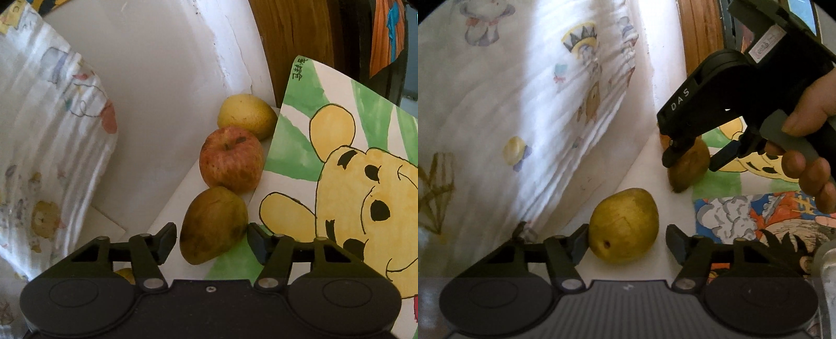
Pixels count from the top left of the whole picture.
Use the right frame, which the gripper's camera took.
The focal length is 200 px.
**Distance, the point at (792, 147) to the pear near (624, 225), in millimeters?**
Roughly 122 mm.

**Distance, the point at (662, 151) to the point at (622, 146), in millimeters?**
Roughly 73 mm.

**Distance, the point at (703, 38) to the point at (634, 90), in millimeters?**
Roughly 173 mm.

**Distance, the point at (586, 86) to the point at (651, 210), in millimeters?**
Roughly 93 mm.

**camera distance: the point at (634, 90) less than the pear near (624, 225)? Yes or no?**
No.

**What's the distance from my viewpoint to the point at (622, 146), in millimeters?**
Roughly 246 mm.

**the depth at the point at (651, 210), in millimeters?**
Roughly 135 mm.

